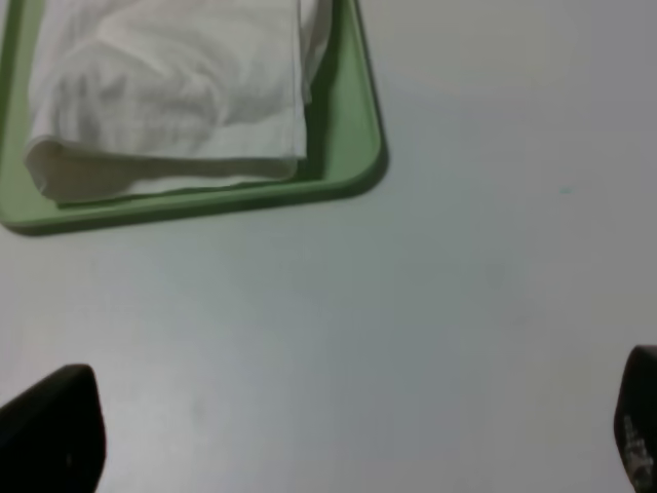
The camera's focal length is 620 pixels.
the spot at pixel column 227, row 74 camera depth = 15.0 inches
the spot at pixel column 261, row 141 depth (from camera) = 15.0 inches
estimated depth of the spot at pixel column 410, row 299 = 14.4 inches
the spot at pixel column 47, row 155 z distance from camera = 14.8 inches
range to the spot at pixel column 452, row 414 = 13.3 inches
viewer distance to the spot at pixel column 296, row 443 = 13.1 inches
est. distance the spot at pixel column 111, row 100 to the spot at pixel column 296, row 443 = 8.9 inches
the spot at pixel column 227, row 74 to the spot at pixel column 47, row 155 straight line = 4.6 inches
